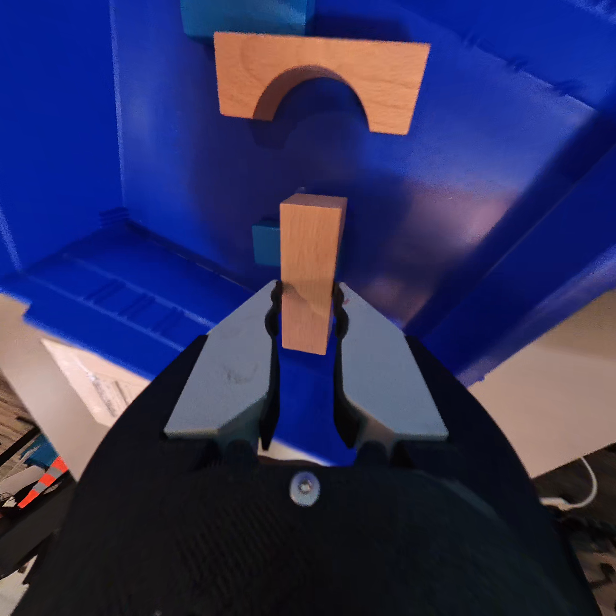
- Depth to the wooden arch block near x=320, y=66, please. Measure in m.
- 0.109 metres or so.
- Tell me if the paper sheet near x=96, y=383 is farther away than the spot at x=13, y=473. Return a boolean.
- False
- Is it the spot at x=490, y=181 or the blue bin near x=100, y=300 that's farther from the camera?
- The blue bin near x=100, y=300 is the farther one.
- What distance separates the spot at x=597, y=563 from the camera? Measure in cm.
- Roughly 162.9 centimetres from the viewpoint.
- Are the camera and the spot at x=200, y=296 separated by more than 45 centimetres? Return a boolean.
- False
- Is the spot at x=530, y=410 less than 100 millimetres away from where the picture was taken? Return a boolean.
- False
